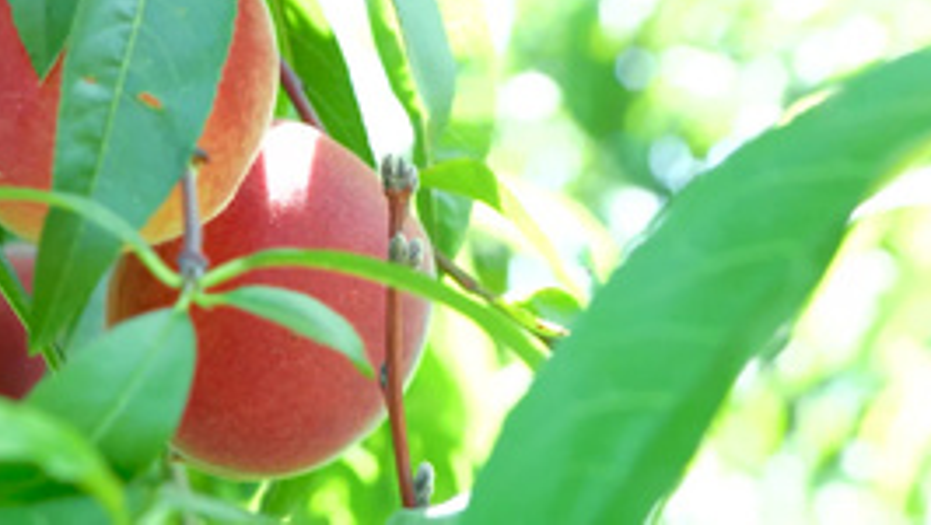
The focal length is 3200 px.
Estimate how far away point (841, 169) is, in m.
0.49
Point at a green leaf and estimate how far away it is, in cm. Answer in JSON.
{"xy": [141, 50], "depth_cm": 57.0}
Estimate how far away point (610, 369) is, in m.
0.49
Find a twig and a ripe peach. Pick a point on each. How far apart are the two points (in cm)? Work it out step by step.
Twig: pixel (393, 323), depth: about 68.2 cm
Ripe peach: pixel (29, 103), depth: about 66.1 cm
Offset across the image: about 8.9 cm
Depth offset = 68.2 - 66.1 = 2.1 cm
Total distance = sqrt(offset across the image^2 + depth offset^2) = sqrt(8.9^2 + 2.1^2) = 9.1 cm
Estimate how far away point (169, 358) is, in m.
0.51
